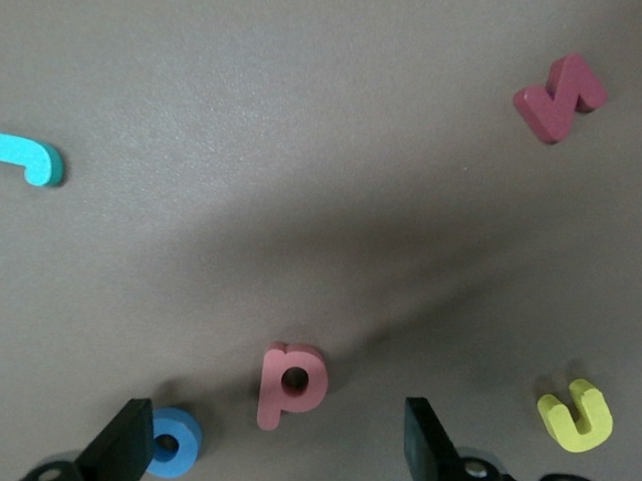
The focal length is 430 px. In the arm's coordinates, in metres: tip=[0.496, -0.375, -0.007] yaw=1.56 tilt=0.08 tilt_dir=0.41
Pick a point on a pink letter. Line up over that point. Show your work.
Pink letter: pixel (277, 397)
Going straight down, the gripper lands at: (279, 406)
Gap right in the image ≈ -0.001 m
Gap up in the image ≈ 0.005 m
Image right, in the arm's axes = (cos(yaw), sin(yaw)) = (cos(1.56), sin(1.56)) = (0.011, 1.000)
Image up, in the arm's axes = (-sin(yaw), cos(yaw)) = (-1.000, 0.011)
Move = gap right × image right + gap up × image up = -0.001 × (0.011, 1.000) + 0.005 × (-1.000, 0.011) = (-0.005, -0.001) m
Target = tip + move = (0.496, -0.375) + (-0.005, -0.001) = (0.491, -0.376) m
Length of the move = √((-0.005)² + (-0.001)²) = 0.005 m
Lined up to begin with (within 0.02 m)? 0.005 < 0.02, so yes
